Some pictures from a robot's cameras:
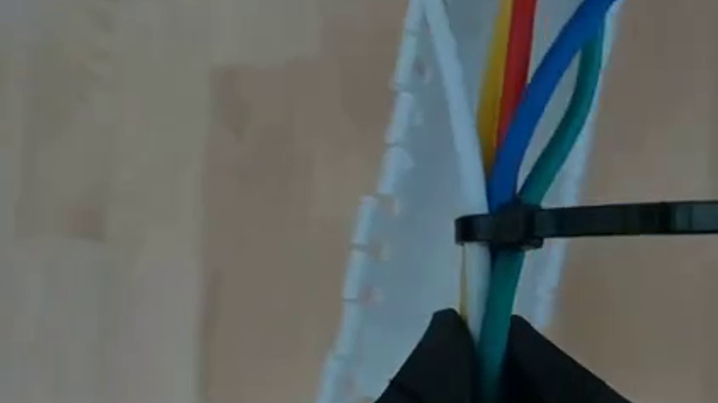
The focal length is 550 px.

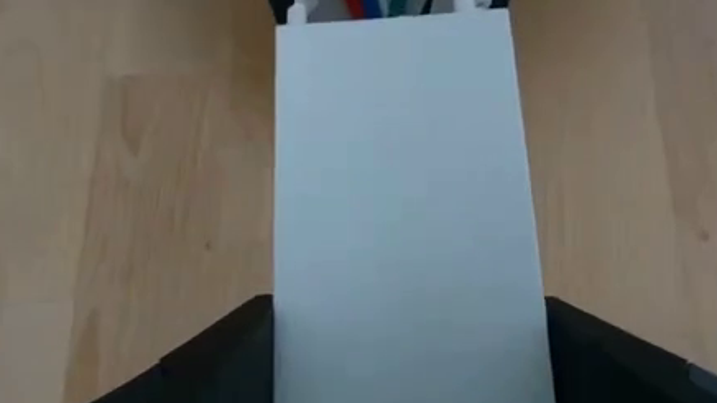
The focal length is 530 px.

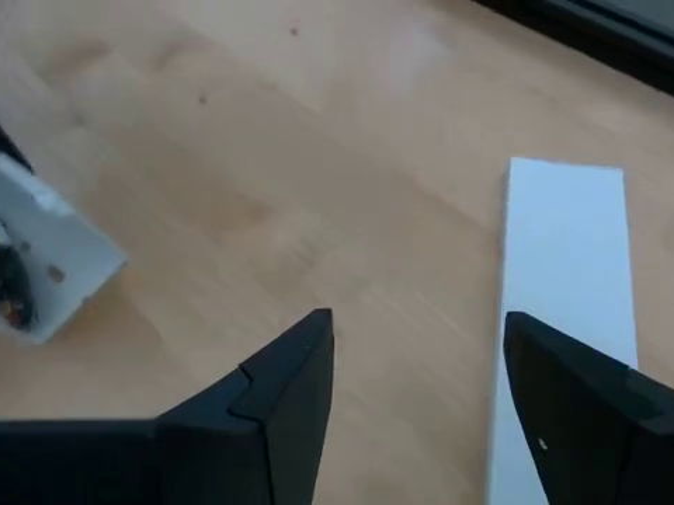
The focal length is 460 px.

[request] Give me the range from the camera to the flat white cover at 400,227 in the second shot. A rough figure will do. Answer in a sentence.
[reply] The z-distance from the camera to the flat white cover at 400,227 in the second shot is 10 cm.
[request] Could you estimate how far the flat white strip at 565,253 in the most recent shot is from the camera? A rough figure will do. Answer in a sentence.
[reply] The camera is separated from the flat white strip at 565,253 in the most recent shot by 18 cm.
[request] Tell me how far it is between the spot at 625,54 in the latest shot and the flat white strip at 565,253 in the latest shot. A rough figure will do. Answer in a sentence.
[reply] The flat white strip at 565,253 in the latest shot lies at a distance from the spot at 625,54 in the latest shot of about 13 cm.
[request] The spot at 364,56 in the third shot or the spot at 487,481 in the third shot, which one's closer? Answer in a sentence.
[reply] Weighing the spot at 487,481 in the third shot against the spot at 364,56 in the third shot for camera distance, the nearer is the spot at 487,481 in the third shot.
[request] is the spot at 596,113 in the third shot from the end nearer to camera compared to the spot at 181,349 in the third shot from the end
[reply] yes
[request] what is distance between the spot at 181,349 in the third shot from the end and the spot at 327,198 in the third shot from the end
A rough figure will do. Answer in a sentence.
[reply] distance from the spot at 181,349 in the third shot from the end to the spot at 327,198 in the third shot from the end is roughly 8 cm
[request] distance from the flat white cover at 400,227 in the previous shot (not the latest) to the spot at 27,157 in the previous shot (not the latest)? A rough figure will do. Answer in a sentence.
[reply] The distance separating the flat white cover at 400,227 in the previous shot (not the latest) and the spot at 27,157 in the previous shot (not the latest) is roughly 14 cm.
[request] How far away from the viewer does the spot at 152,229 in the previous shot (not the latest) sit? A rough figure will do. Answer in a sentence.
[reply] Seen from the camera, the spot at 152,229 in the previous shot (not the latest) lies at a depth of 17 cm.
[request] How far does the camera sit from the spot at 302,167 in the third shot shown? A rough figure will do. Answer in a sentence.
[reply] The z-distance from the camera to the spot at 302,167 in the third shot shown is 24 cm.
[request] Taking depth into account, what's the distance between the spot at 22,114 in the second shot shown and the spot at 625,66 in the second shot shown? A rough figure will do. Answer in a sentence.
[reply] As the crow flies, the spot at 22,114 in the second shot shown to the spot at 625,66 in the second shot shown is 20 cm.
